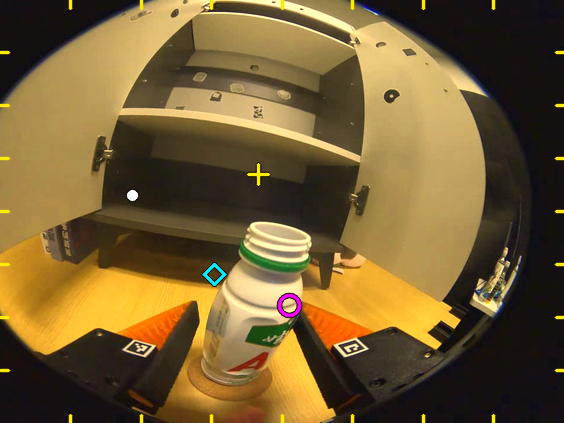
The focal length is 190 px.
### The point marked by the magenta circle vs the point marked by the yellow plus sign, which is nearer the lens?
point marked by the magenta circle

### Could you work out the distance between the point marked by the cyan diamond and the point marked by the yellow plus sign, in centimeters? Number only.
31.5

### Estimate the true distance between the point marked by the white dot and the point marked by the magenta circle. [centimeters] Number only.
40.1

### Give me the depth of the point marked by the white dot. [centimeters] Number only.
30.9

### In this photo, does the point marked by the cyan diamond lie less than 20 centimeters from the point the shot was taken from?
No

